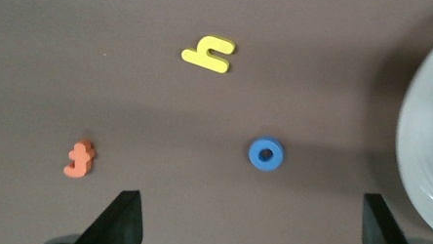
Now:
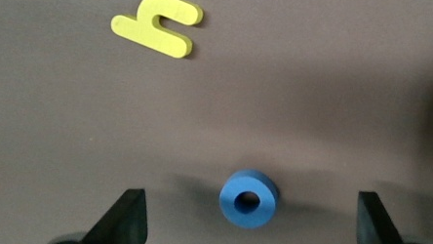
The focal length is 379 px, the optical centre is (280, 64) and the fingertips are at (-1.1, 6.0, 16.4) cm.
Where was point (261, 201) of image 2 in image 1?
[274, 154]
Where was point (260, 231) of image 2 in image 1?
[274, 172]
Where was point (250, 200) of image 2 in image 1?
[267, 154]
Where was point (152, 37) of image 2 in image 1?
[206, 61]
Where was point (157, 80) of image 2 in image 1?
[208, 86]
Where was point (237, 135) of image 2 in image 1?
[257, 115]
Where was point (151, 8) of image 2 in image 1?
[205, 44]
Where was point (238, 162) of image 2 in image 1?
[259, 131]
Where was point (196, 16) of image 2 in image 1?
[232, 48]
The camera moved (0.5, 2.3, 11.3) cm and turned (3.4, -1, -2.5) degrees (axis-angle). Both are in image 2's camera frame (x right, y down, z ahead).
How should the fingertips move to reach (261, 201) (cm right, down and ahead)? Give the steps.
Same point in image 1: (274, 154)
Lens distortion: small, but the parallax is too slight for a reliable depth
Estimated depth ≈ 16.7 cm
Right of the camera = (x − centre x) × depth ÷ focal length = (261 − 280) × 16.7 ÷ 379 = -0.8 cm
Down from the camera = (y − centre y) × depth ÷ focal length = (201 − 64) × 16.7 ÷ 379 = 6.0 cm
From the fingertips = (right, down, depth) − fingertips = (-0.8, 6.0, 16.7) − (-1.1, 6.0, 16.4) = (0.3, 0.0, 0.3) cm
Would the fingertips close on that exact spot? yes
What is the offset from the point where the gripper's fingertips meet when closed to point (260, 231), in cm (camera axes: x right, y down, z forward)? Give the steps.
Same point in image 1: (274, 172)
Lens distortion: small
Without the rotation = (274, 172) rotated by (-3.4, 1, 2.5) degrees = (275, 196)
Disparity in y = 196 − 231 = -35 px
Pixels from centre = 196 − 64 = 132 px
Depth = (focal length × move down − pixels from centre × move ahead) ÷ disparity = (379 × 2.3 − 132 × 11.3) ÷ (-35) = (871.7 − 1491.6) ÷ (-35) = -619.9 ÷ (-35) = 17.7 cm
Right of the camera = (x − centre x) × depth ÷ focal length = (260 − 280) × 17.7 ÷ 379 = -0.9 cm
Down from the camera = (y − centre y) × depth ÷ focal length = (231 − 64) × 17.7 ÷ 379 = 7.8 cm
From the fingertips = (right, down, depth) − fingertips = (-0.9, 7.8, 17.7) − (-1.1, 6.0, 16.4) = (0.2, 1.8, 1.3) cm
Would the fingertips close on that exact spot? no
